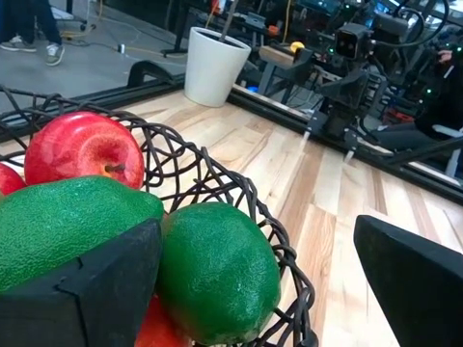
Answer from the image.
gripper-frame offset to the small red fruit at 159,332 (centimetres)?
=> 4.0cm left, 5.3cm down and 0.6cm forward
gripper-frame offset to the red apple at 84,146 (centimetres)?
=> 10.6cm left, 0.5cm up and 10.2cm forward
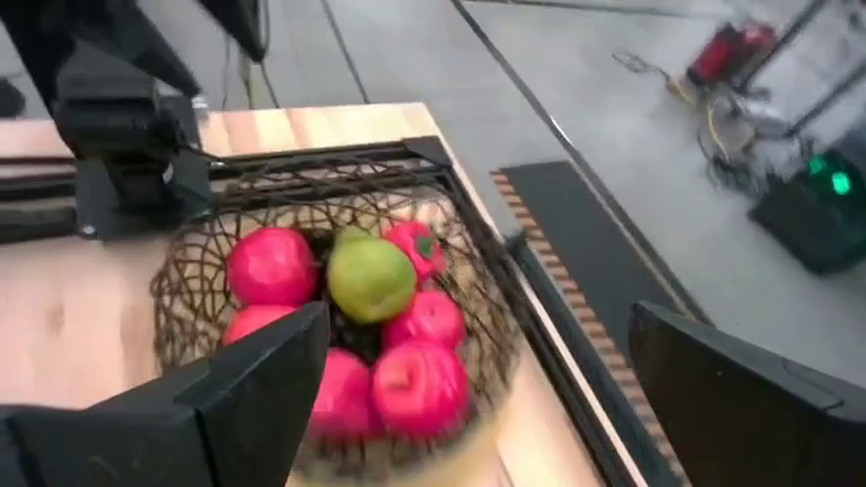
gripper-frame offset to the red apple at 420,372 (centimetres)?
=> 2.3cm left, 15.0cm down and 18.0cm forward
